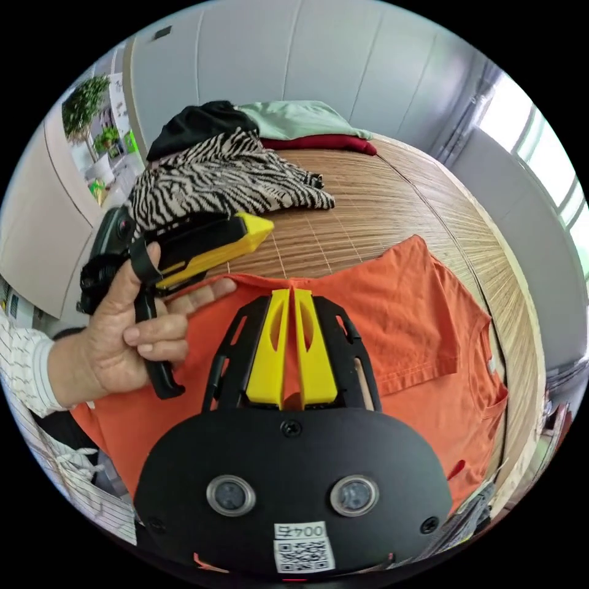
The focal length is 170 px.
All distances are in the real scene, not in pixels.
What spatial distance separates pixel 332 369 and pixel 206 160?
410 mm

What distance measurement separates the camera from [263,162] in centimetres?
27.0

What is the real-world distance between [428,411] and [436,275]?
0.202m

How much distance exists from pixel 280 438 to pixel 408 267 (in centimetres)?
26.0

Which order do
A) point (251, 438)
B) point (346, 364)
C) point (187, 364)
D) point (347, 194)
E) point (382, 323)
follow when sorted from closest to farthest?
1. point (251, 438)
2. point (346, 364)
3. point (187, 364)
4. point (382, 323)
5. point (347, 194)

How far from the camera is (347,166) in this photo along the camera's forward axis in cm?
33.8

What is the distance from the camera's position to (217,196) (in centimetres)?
19.4

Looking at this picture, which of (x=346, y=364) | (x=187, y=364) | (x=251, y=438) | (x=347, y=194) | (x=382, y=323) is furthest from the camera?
(x=347, y=194)

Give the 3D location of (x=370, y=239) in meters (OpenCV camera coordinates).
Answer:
(0.116, -0.091, 0.243)

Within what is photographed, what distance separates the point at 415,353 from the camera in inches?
6.99

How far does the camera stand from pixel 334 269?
0.698 feet

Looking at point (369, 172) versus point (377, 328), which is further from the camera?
point (369, 172)

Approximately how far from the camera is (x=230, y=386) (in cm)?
6.1

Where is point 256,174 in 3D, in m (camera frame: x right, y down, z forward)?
(-0.069, -0.216, 0.250)

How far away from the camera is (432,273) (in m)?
0.222

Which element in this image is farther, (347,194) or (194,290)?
(347,194)

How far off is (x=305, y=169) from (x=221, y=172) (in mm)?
176

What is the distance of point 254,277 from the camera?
0.588ft

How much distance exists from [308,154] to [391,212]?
251 mm

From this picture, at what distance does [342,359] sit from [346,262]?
171mm

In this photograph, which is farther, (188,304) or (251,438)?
(188,304)

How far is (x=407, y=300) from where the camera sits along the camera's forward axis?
20.0 centimetres

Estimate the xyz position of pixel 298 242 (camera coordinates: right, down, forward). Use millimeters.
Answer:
(3, -75, 223)
